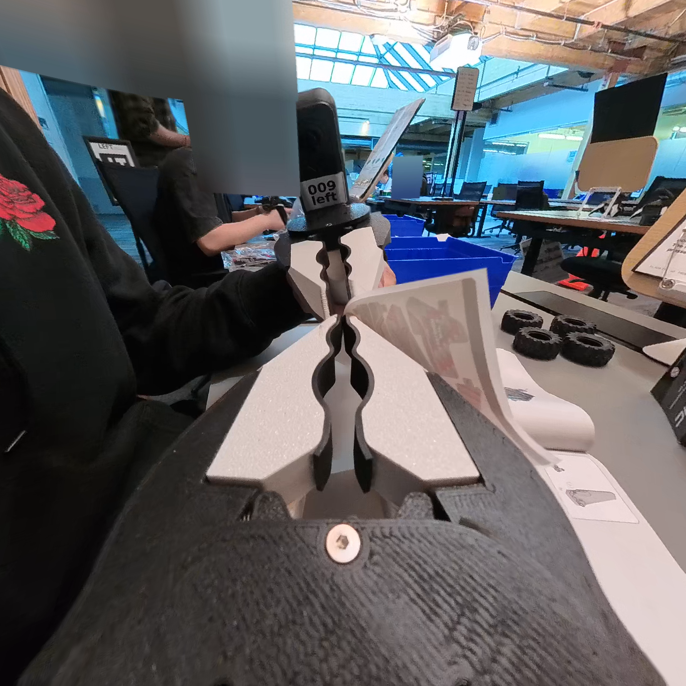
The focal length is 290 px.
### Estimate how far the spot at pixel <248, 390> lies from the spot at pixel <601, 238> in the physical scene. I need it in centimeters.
I'd say 223.4 cm.

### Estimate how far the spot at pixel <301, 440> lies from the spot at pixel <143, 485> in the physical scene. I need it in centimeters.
I'd say 3.5 cm.

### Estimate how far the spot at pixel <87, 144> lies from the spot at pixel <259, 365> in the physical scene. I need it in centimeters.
I'd say 185.6 cm.

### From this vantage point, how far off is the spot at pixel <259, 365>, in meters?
The camera is 0.354 m from the spot at pixel <259, 365>.

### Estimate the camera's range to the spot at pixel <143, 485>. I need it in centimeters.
That's 6.2 cm.

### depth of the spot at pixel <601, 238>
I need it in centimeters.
Around 163.3 cm.

